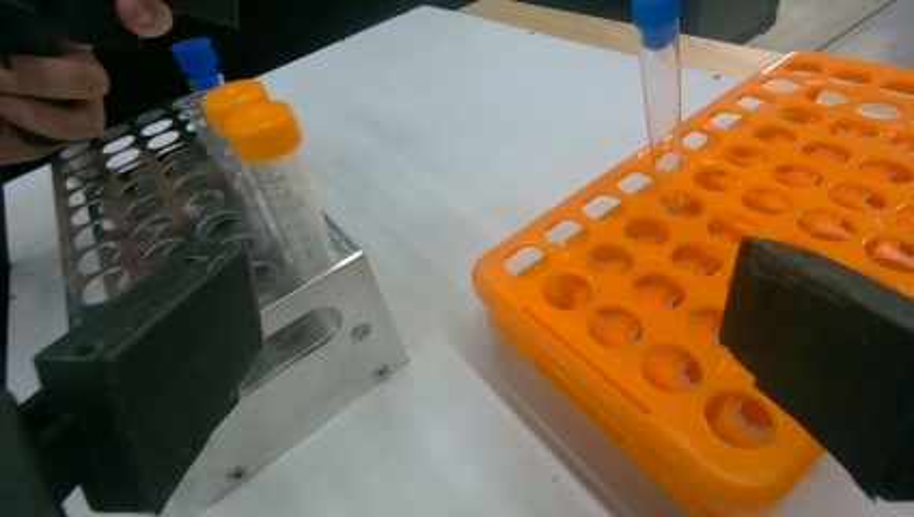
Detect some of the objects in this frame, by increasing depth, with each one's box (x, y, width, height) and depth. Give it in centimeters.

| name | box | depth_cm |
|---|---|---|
| blue-capped test tube | [632, 0, 51, 211] | 16.4 |
| blue-capped test tube | [170, 37, 54, 118] | 20.1 |

